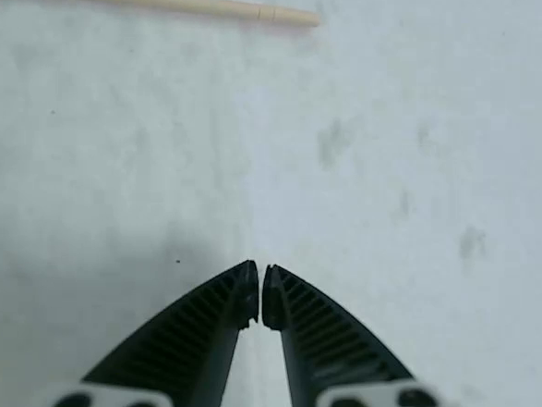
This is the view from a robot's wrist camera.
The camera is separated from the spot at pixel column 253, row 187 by 15.4 cm.
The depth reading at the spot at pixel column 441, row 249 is 17.6 cm.
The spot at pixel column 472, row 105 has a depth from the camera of 19.4 cm.
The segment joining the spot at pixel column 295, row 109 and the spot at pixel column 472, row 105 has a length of 9.0 cm.
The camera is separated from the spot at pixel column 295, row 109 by 16.4 cm.
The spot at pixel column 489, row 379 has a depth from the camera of 17.4 cm.
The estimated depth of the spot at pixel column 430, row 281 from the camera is 17.2 cm.
